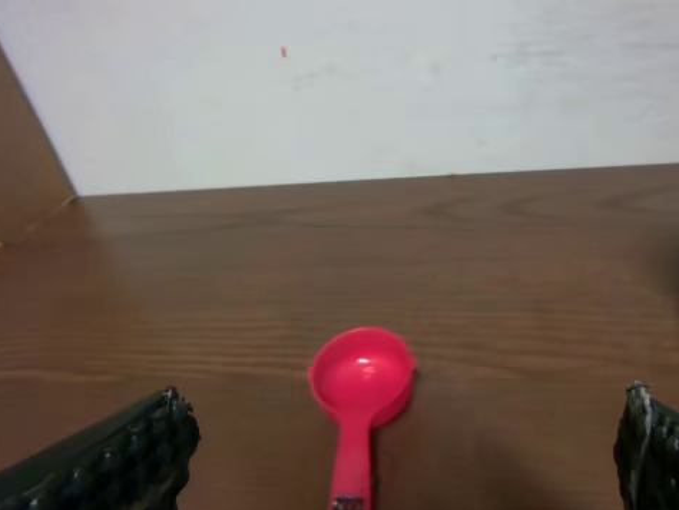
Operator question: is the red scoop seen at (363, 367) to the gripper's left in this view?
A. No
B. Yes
B

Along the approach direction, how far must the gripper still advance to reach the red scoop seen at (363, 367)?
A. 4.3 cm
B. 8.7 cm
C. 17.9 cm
C

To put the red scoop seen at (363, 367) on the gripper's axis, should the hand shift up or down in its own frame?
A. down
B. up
A

